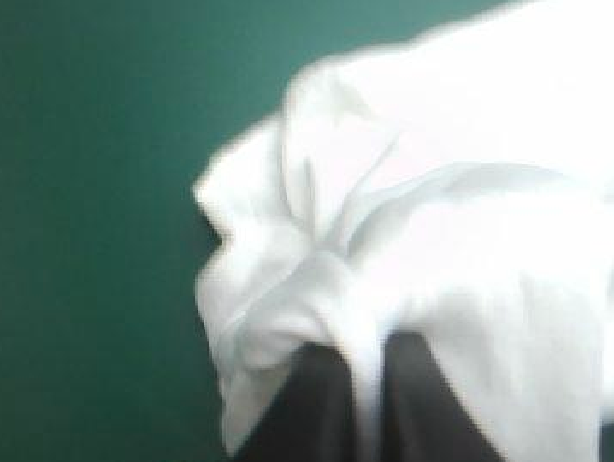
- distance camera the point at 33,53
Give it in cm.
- Approximately 35.8 centimetres.
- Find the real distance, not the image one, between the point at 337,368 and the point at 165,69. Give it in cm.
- They're about 26.6 centimetres apart.
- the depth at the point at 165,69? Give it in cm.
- 34.9 centimetres, roughly.
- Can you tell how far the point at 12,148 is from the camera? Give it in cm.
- Its depth is about 34.0 centimetres.
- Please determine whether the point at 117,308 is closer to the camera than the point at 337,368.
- no
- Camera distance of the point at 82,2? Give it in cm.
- I'd say 36.5 centimetres.
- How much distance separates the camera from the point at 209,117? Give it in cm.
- Maybe 33.9 centimetres.
